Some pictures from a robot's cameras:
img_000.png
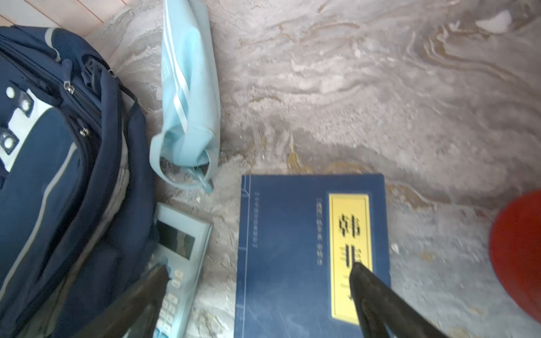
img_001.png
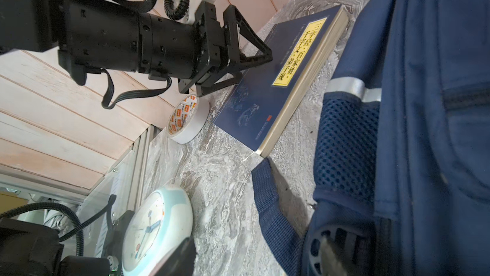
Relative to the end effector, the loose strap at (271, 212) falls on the right.
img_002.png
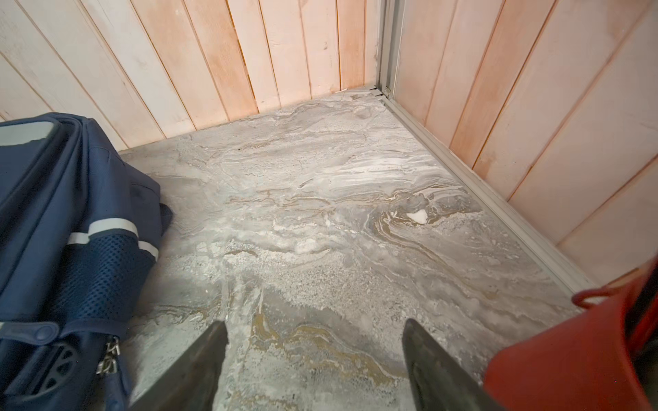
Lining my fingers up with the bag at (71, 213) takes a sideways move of 0.21 m left.
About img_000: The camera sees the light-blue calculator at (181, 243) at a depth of 0.21 m.
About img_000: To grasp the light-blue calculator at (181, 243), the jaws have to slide left.
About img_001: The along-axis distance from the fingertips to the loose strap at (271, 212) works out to 0.06 m.
